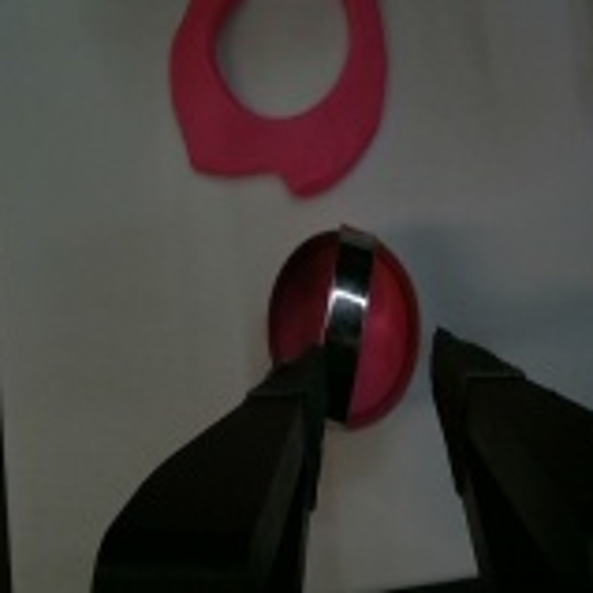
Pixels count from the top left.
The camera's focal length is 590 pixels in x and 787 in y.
Taking depth into account, what's the distance between the board located at column 95, row 386 and the cut disc located at column 348, row 311?
Answer:
0.128 meters
Check which of the cut disc located at column 348, row 311 and the board located at column 95, row 386 is farther from the camera.
Answer:
The board is further away.
Checking: how far is pixel column 210, row 87 from my camera right now?
Answer:
Roughly 0.255 meters.
